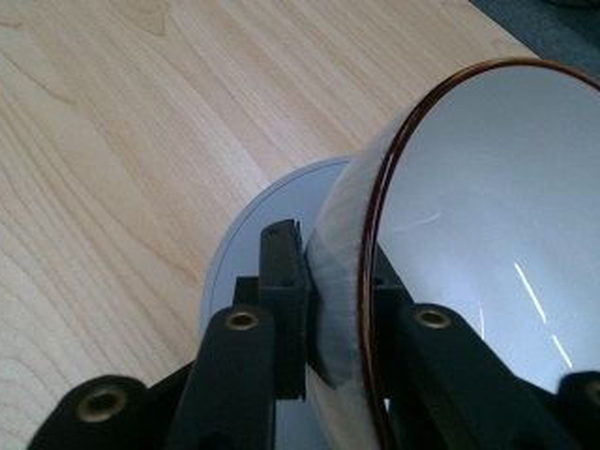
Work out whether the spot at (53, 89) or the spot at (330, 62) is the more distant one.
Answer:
the spot at (330, 62)
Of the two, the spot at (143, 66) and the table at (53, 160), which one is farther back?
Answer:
the spot at (143, 66)
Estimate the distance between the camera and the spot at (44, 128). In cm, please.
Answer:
roughly 19.1 centimeters
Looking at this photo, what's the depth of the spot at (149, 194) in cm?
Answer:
roughly 18.4 centimeters
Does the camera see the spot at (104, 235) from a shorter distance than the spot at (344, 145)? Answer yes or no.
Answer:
yes
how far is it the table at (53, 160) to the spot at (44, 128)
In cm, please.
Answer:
roughly 2.0 centimeters
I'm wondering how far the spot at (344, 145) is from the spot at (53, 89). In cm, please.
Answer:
roughly 15.1 centimeters
